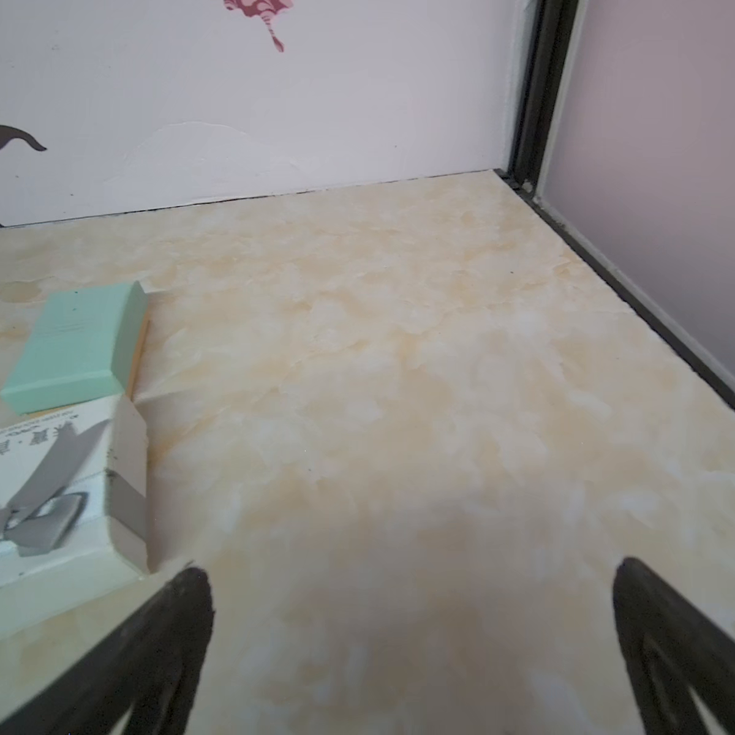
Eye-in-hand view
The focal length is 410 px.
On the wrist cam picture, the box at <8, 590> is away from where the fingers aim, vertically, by 4.4 cm down.
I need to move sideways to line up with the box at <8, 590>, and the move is 14.0 cm left.
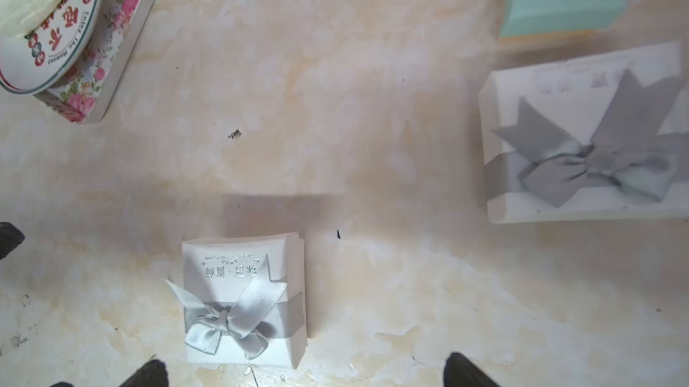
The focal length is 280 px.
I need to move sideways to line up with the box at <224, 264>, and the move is 5.3 cm left.
